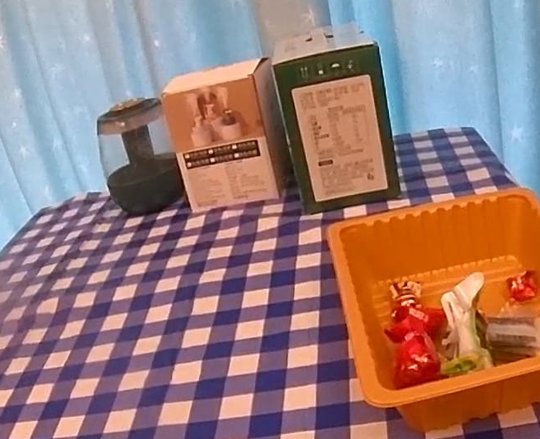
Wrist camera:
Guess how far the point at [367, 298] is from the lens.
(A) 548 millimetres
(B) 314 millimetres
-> (A)
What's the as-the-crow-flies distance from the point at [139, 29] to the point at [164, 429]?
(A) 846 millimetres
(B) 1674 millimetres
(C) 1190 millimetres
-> (A)
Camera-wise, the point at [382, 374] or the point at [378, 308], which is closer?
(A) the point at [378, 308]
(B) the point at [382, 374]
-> (B)
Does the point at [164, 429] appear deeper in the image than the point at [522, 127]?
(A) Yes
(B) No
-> (B)
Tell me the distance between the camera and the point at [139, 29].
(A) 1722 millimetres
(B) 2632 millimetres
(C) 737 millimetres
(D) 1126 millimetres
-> (D)
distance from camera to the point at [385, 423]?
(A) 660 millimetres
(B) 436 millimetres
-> (B)
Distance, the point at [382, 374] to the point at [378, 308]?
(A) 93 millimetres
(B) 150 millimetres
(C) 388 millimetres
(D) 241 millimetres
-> (B)
